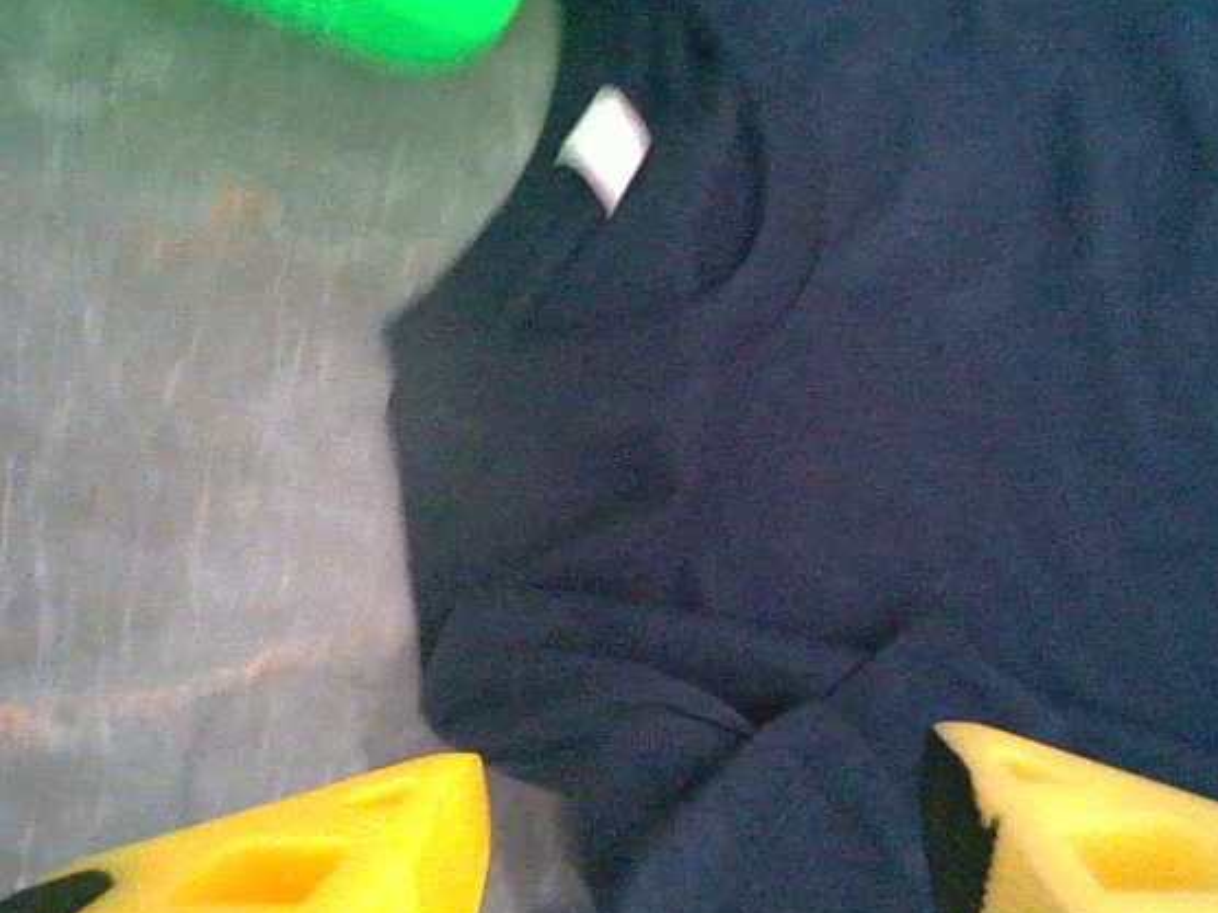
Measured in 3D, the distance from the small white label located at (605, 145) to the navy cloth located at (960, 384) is 14.4 centimeters.
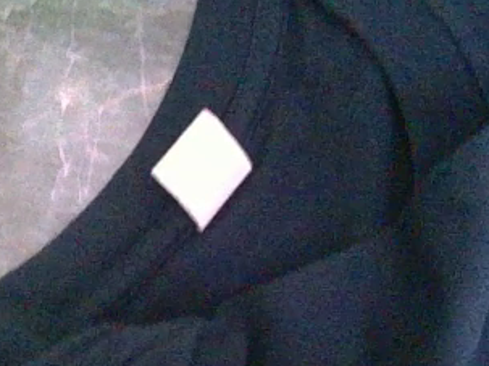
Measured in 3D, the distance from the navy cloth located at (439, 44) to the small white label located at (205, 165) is 7.7 centimeters.
